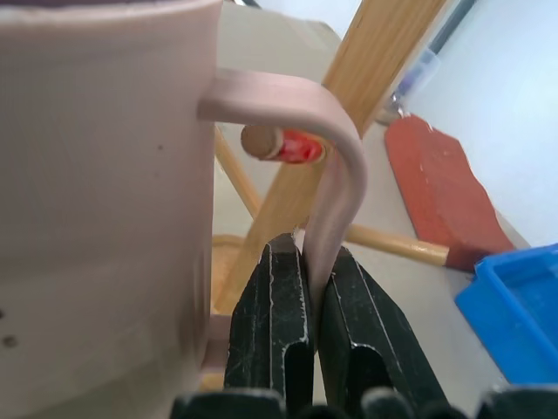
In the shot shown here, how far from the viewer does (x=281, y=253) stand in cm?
7.7

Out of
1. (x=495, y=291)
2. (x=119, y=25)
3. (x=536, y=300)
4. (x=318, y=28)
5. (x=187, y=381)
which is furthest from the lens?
(x=318, y=28)

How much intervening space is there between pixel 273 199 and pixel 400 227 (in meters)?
0.28

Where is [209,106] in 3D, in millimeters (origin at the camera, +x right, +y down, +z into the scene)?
(-12, -19, 63)

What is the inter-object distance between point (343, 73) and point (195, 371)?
4.09 inches

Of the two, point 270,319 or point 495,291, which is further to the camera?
point 495,291

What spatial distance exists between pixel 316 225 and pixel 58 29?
0.06m

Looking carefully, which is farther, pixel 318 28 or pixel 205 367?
pixel 318 28

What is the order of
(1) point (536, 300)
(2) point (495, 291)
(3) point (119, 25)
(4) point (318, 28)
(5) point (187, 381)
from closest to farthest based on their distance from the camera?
(3) point (119, 25), (5) point (187, 381), (2) point (495, 291), (1) point (536, 300), (4) point (318, 28)

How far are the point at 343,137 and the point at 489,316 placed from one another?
0.33 metres

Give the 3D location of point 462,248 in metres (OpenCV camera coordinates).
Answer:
(0.202, 0.042, 0.368)

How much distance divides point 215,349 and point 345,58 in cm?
9.9

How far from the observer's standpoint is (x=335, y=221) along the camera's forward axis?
0.221 feet

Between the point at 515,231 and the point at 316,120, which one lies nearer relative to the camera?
the point at 316,120

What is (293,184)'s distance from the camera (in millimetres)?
150

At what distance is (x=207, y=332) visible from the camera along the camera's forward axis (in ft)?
0.32

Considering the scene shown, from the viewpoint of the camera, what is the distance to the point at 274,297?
0.07 m

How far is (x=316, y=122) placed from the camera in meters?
0.06

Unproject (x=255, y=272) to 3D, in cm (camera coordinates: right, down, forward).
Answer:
(-0.4, 1.4, 7.5)

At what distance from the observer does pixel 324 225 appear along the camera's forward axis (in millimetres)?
69

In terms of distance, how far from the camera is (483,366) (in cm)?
31.5

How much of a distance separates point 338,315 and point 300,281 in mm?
10

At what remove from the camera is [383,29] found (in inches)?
4.00
